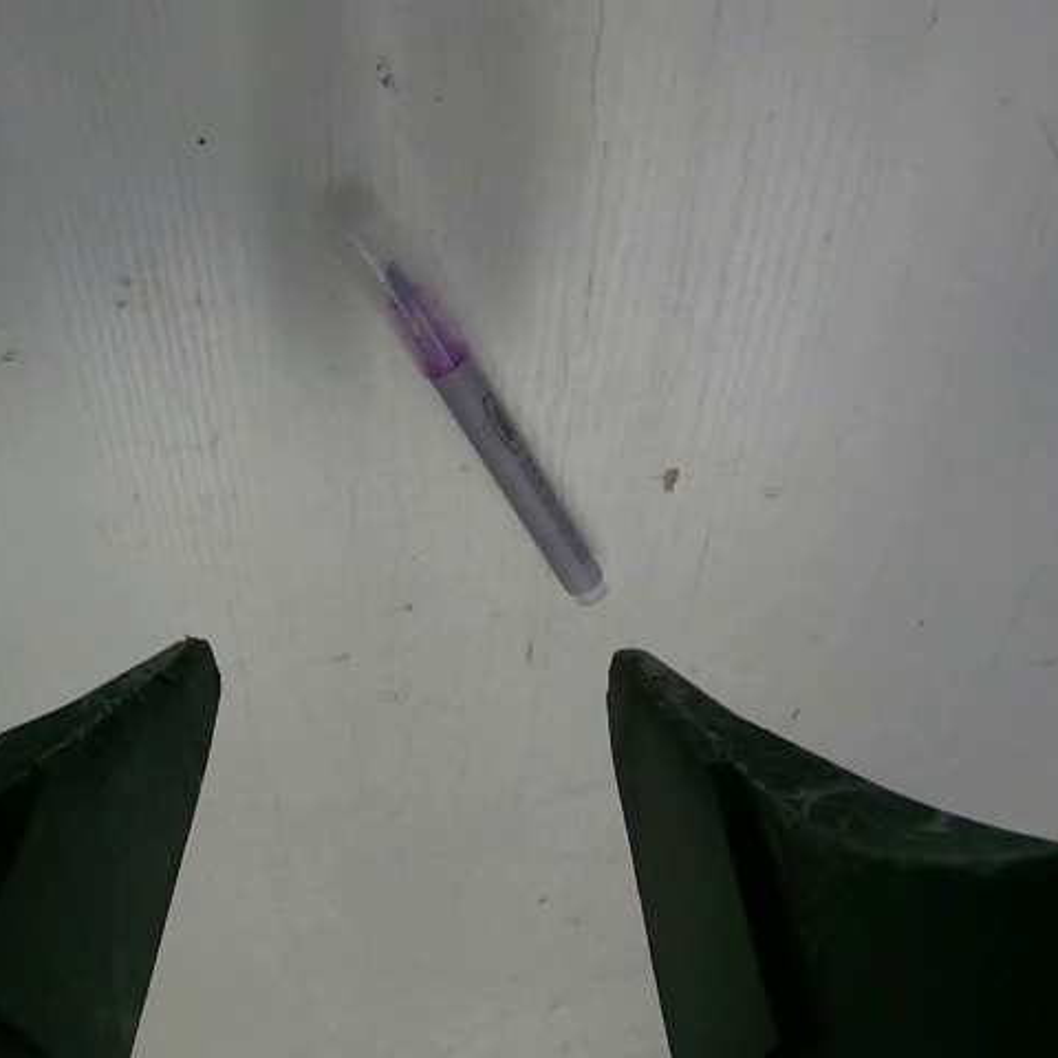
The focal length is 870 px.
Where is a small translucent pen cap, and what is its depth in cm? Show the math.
Location: (362, 236)
Endpoints: (335, 195), (448, 373)
Span in the image = √((448 − 335)² + (373 − 195)²) = 211 px
Real span ≈ 4.8 cm
Distance = focal length × real span / span in the image = 870 × 4.8 / 211 = 19.8 cm
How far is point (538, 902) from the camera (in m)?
0.353
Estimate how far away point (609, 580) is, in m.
0.252
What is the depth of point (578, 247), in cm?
19.3
